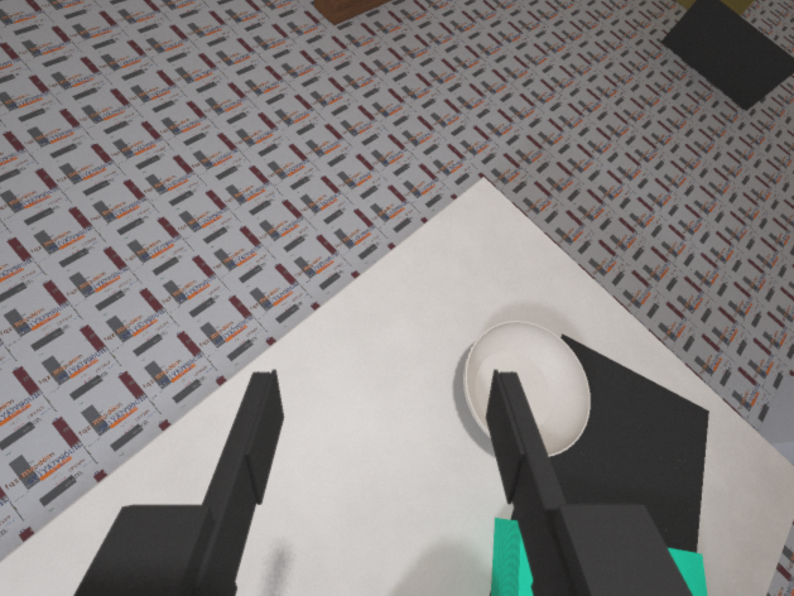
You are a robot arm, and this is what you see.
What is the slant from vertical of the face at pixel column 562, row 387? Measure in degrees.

~46°

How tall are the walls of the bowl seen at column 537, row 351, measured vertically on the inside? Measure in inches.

~1.5 inches

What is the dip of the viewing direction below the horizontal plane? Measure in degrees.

~63°

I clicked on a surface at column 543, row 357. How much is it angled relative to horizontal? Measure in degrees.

~42°

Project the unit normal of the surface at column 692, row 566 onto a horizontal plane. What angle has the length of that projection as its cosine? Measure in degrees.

~90°

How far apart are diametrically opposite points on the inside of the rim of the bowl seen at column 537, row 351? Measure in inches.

~6.1 inches

